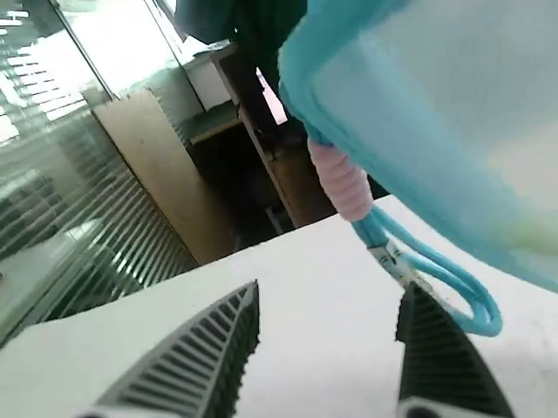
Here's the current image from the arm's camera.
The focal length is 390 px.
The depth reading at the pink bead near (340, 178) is 146 millimetres.
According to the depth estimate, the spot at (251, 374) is 327 millimetres from the camera.
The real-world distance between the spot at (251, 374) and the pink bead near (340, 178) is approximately 238 millimetres.
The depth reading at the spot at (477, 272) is 322 millimetres.
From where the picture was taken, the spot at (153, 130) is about 1521 millimetres away.
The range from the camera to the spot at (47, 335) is 545 millimetres.
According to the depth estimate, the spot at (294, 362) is 319 millimetres from the camera.
